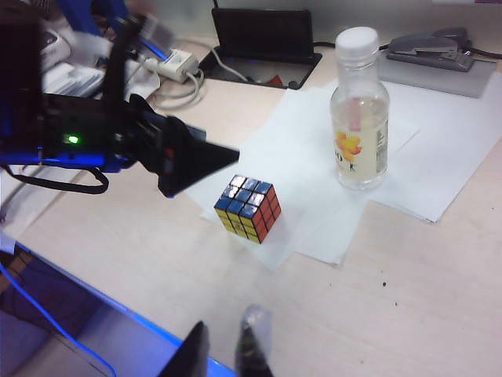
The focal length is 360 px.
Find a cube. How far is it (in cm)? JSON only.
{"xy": [248, 208], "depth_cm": 43.0}
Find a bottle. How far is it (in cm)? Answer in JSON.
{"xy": [359, 101], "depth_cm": 37.8}
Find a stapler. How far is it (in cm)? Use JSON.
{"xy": [438, 49], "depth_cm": 57.2}
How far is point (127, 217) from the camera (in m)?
0.55
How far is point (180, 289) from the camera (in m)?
0.45
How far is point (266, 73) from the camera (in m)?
0.71
